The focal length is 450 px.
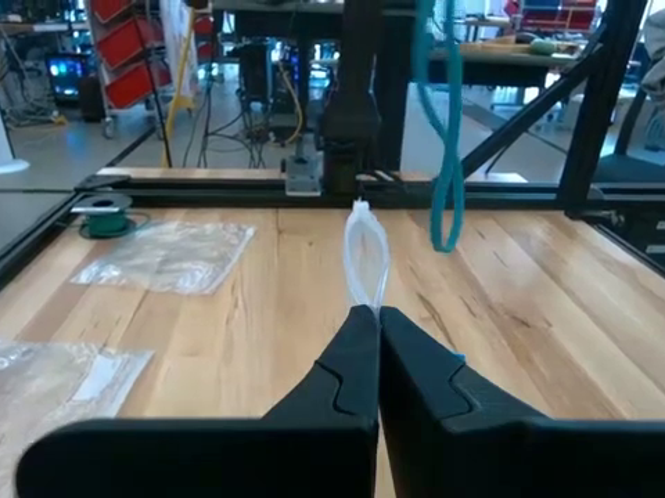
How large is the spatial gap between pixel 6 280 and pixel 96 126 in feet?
13.34

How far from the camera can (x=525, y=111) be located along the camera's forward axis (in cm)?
63.2

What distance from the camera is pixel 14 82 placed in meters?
3.57

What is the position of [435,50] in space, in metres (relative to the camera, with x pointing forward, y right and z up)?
(0.971, 0.223, 0.430)

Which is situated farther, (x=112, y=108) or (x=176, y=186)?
(x=112, y=108)

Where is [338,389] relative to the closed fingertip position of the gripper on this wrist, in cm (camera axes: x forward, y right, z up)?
(-4.4, -1.0, 0.0)

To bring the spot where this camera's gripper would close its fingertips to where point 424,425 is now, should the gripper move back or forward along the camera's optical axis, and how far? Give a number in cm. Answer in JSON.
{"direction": "back", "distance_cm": 4.5}

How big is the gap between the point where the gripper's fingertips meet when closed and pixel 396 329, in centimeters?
1.9

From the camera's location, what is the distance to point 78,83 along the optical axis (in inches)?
141.84

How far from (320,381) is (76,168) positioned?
3.40 m

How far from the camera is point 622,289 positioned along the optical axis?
0.49 meters

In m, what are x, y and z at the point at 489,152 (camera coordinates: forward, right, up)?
(0.653, 0.229, 0.140)

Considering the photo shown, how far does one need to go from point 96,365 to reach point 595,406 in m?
0.39

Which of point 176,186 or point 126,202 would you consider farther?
point 176,186

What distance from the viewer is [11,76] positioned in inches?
139.79

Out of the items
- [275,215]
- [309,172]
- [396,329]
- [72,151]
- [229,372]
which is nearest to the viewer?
[396,329]

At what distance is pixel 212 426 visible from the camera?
35 mm

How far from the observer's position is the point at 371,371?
0.07 m

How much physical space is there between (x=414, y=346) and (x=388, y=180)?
0.64 metres

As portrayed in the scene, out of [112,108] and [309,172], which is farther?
[112,108]

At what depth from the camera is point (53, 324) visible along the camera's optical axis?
39.9 centimetres

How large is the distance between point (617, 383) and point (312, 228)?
379 mm

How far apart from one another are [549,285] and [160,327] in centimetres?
40.6

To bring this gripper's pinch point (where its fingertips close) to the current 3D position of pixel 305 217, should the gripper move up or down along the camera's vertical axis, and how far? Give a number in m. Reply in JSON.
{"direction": "up", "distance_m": 0.063}

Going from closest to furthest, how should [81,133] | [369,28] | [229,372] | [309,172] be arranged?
[229,372]
[369,28]
[309,172]
[81,133]

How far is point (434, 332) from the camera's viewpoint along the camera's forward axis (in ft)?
1.35

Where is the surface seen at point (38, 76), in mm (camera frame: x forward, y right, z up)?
(3655, -2401, 1406)
